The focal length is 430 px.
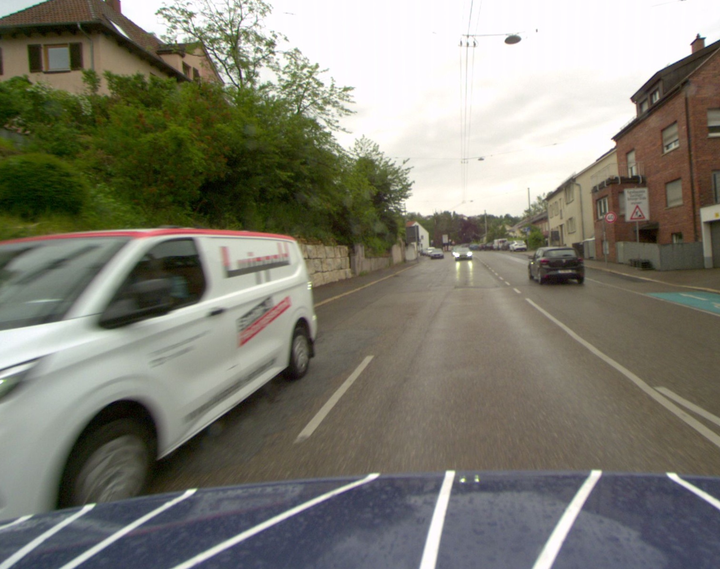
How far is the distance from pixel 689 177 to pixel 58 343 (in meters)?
23.0

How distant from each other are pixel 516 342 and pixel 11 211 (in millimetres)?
10007

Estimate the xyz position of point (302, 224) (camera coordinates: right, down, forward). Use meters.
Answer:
(-2.66, -3.07, 22.74)

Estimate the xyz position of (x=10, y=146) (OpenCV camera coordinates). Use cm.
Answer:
(-888, -369, 1335)

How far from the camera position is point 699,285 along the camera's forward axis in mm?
13147

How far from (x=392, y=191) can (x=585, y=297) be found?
28.0 m

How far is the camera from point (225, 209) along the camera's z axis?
17.0m

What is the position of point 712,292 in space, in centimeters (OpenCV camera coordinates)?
(1083, 32, 1141)

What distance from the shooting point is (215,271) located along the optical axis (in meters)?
4.69

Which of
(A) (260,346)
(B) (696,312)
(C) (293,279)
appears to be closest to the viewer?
(A) (260,346)

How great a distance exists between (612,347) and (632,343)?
1.79ft

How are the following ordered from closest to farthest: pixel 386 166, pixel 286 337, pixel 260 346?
pixel 260 346, pixel 286 337, pixel 386 166

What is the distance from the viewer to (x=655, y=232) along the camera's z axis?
21.5m

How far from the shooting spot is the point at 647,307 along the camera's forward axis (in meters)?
10.3

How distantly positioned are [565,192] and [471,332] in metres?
32.8

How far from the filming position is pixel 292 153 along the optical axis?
20831mm

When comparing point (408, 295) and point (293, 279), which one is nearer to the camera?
point (293, 279)

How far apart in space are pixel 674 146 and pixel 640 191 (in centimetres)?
351

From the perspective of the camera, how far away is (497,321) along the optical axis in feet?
32.2

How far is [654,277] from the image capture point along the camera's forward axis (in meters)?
16.7

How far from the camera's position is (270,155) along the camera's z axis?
1928cm

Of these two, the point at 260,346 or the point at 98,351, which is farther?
the point at 260,346

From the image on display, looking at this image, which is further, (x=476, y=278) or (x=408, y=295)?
(x=476, y=278)
